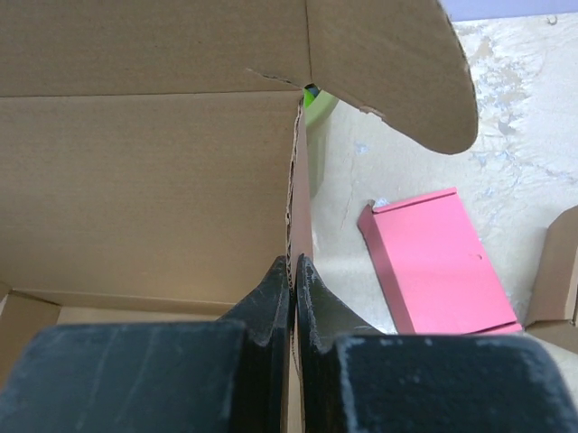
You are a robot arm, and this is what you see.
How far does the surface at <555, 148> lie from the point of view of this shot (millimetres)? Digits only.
358
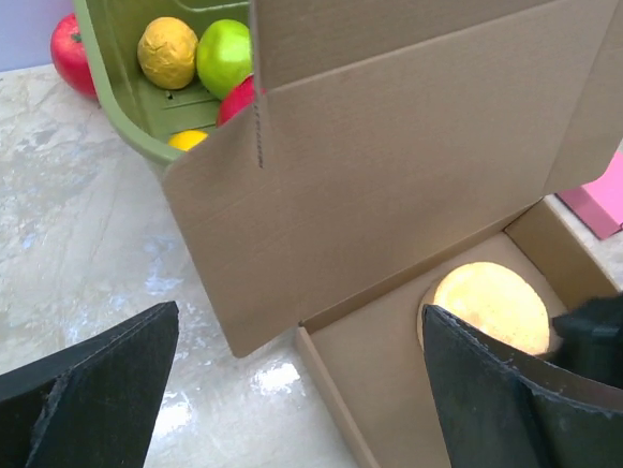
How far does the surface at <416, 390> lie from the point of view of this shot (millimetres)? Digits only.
355
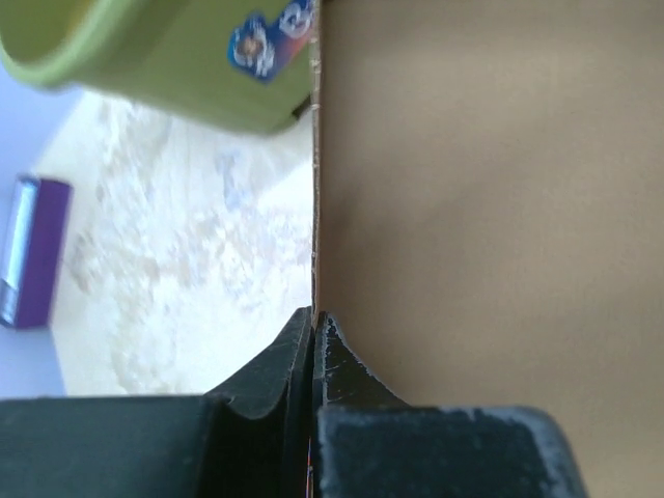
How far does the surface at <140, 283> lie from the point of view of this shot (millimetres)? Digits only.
417
